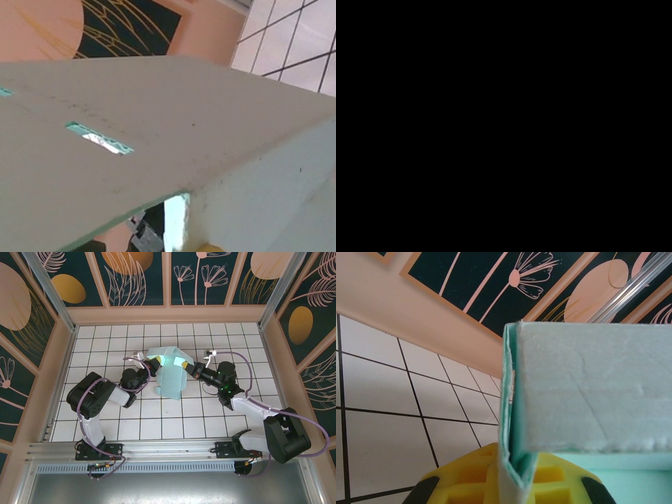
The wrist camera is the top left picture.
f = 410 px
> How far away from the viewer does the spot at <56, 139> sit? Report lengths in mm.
I'd estimate 103 mm.
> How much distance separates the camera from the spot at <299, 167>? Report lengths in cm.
Close to 15.2 cm.
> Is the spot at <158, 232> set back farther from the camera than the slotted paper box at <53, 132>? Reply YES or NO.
YES
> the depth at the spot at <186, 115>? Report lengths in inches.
Looks like 5.4 in.
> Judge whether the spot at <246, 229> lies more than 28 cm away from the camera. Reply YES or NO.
NO
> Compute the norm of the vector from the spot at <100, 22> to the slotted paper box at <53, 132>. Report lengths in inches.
Best guess: 28.0 in.
